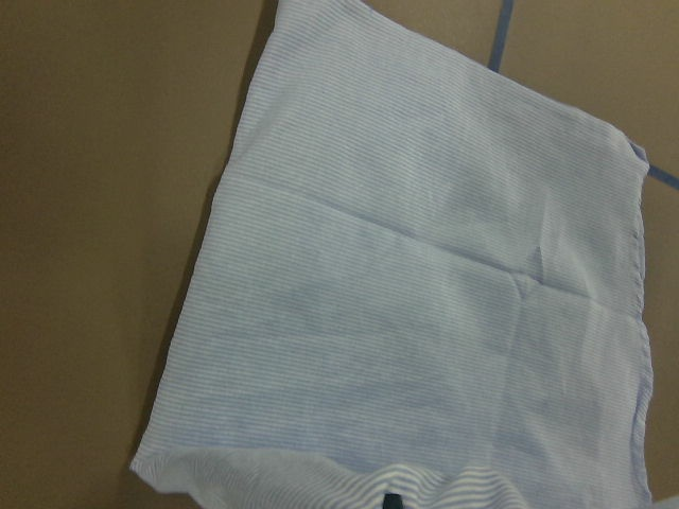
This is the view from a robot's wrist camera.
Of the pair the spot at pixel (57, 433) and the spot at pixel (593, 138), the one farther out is the spot at pixel (593, 138).
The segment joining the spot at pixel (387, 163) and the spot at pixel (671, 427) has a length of 34 cm.
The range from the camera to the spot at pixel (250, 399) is 28 cm.
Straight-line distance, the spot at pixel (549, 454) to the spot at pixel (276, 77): 32 cm.
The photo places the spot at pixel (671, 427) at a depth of 42 cm.
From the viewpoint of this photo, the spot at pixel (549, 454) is 36 cm away.
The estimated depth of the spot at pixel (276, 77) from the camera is 30 cm.
